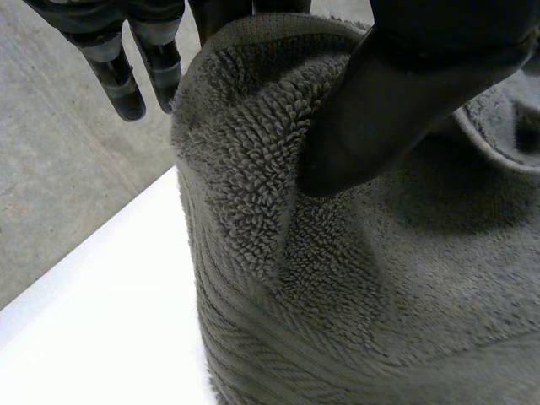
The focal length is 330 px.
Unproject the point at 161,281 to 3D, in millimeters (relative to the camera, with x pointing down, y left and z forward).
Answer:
(95, 136, 411)

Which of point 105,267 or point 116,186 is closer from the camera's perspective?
point 105,267

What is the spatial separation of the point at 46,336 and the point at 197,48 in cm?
62.2

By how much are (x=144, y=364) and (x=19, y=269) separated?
37.9 cm

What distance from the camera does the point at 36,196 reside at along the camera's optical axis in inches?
22.43

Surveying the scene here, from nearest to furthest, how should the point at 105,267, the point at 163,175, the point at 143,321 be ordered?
the point at 143,321, the point at 105,267, the point at 163,175

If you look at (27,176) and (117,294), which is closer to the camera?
(117,294)

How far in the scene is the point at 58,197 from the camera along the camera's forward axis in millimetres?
591

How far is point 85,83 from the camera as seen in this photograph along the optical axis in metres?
0.604

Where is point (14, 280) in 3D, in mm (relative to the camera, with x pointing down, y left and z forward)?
(128, 435, 558)

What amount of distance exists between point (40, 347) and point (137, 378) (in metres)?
0.164

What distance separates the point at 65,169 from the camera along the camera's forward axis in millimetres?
594

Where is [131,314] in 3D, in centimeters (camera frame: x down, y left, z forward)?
(12.8, 16.4, 38.7)

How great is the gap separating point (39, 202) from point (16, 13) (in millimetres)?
309

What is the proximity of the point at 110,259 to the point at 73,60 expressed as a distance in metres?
0.370

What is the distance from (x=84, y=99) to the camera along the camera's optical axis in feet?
1.984

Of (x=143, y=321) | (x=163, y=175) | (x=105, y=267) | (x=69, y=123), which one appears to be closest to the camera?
(x=143, y=321)

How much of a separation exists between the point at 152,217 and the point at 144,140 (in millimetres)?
209

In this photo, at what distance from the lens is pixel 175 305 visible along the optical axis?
374 millimetres

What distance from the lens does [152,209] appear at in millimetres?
580

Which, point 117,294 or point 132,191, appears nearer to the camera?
point 117,294

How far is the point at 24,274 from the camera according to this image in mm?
567

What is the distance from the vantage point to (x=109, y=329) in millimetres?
384
